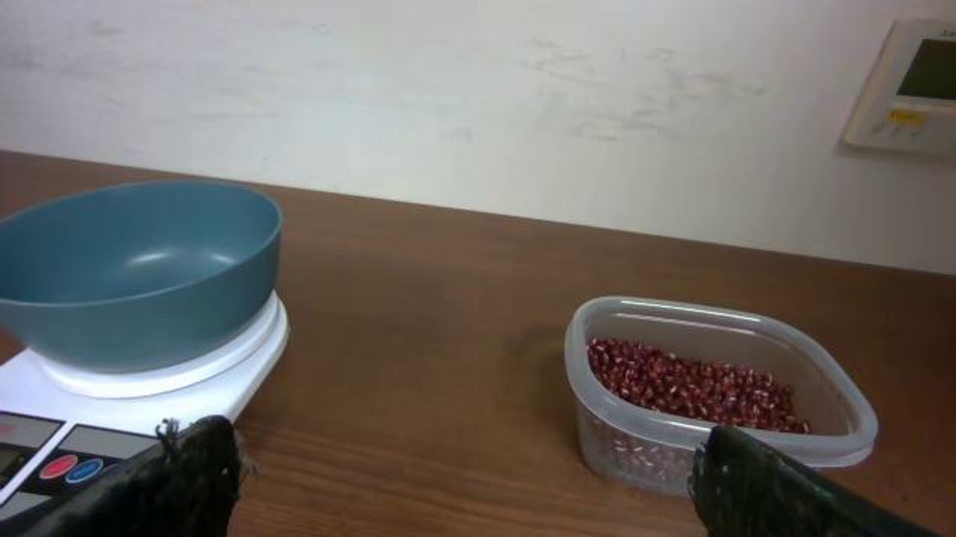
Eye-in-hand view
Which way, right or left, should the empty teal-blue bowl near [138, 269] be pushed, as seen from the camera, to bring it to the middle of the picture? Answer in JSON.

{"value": "right"}

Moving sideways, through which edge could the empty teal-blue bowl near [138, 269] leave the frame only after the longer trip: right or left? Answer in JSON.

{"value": "right"}

